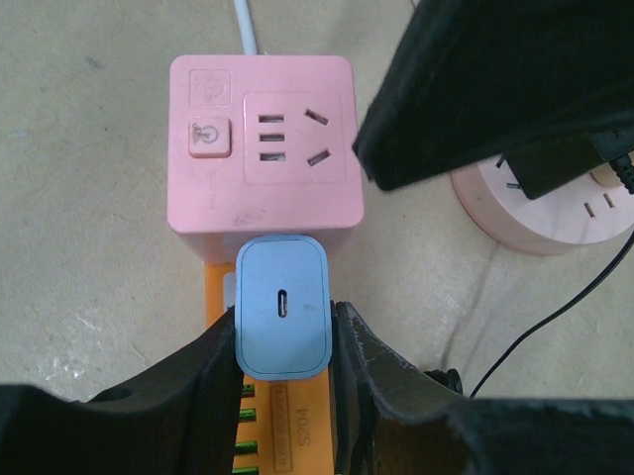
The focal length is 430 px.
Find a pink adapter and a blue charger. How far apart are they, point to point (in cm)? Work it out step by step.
Pink adapter: pixel (265, 178), depth ≈ 12.7 cm
Blue charger: pixel (283, 301), depth ≈ 12.5 cm
Offset across the image ≈ 3.7 cm
Depth offset = 12.7 - 12.5 = 0.2 cm
Distance = √(offset across the image² + depth offset²) = √(3.7² + 0.2²) = 3.7 cm
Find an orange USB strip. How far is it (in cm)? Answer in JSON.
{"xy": [283, 442], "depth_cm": 15.6}
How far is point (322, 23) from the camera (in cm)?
24.5
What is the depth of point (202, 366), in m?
0.089
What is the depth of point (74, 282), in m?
0.201
